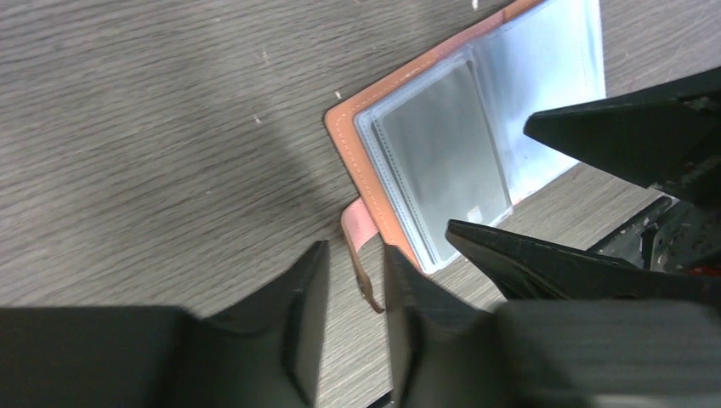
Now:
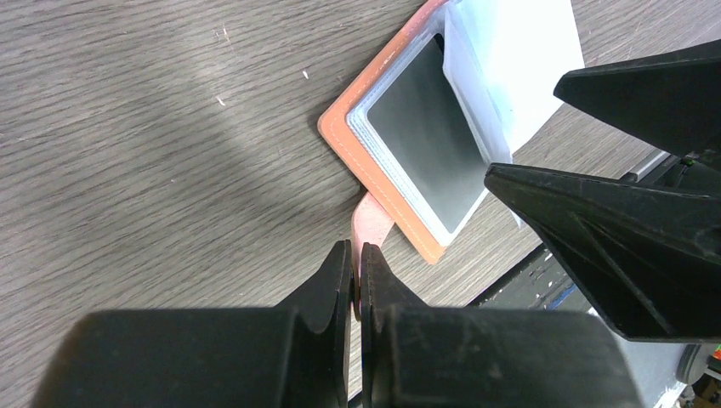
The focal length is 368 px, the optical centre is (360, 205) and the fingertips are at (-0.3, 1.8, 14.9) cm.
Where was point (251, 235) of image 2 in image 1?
[278, 246]
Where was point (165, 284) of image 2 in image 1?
[196, 288]
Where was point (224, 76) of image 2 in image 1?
[261, 96]
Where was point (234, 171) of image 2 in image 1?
[265, 185]
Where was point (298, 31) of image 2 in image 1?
[333, 53]
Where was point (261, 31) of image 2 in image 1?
[298, 54]
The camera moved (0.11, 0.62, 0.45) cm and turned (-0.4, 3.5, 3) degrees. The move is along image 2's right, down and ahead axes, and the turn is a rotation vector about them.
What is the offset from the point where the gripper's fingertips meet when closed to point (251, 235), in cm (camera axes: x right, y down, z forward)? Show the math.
Same point in image 1: (278, 246)
Lens distortion: small
Corrected for the turn = (278, 246) rotated by (0.4, -3.5, -3) degrees = (256, 249)
Parallax in y = 249 - 235 = 14 px
Pixels from centre = 249 - 205 = 44 px
Depth = (focal length * move down - pixels from centre * move ahead) / parallax = (368 * 0.62 - 44 * 0.45) / 14 = (228.16 - 19.8) / 14 = 208.36 / 14 = 14.9 cm
Right of the camera = (x - centre x) * depth / focal length = (251 - 360) * 14.9 / 368 = -4.4 cm
Down from the camera = (y - centre y) * depth / focal length = (235 - 205) * 14.9 / 368 = 1.2 cm
Offset = (right, down, depth) - fingertips = (-4.4, 1.2, 14.9) - (-0.3, 1.8, 14.9) = (-4.1, -0.6, 0.0) cm
Between the fingers? maybe
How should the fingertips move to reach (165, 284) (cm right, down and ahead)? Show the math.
Same point in image 1: (196, 288)
Lens distortion: small
Corrected for the turn = (196, 288) rotated by (0.4, -3.5, -3) degrees = (173, 297)
Parallax in y = 297 - 284 = 13 px
Pixels from centre = 297 - 205 = 92 px
Depth = (focal length * move down - pixels from centre * move ahead) / parallax = (368 * 0.62 - 92 * 0.45) / 13 = (228.16 - 41.4) / 13 = 186.76 / 13 = 14.4 cm
Right of the camera = (x - centre x) * depth / focal length = (165 - 360) * 14.4 / 368 = -7.6 cm
Down from the camera = (y - centre y) * depth / focal length = (284 - 205) * 14.4 / 368 = 3.1 cm
Offset = (right, down, depth) - fingertips = (-7.6, 3.1, 14.4) - (-0.3, 1.8, 14.9) = (-7.3, 1.3, -0.5) cm
Between the fingers? no
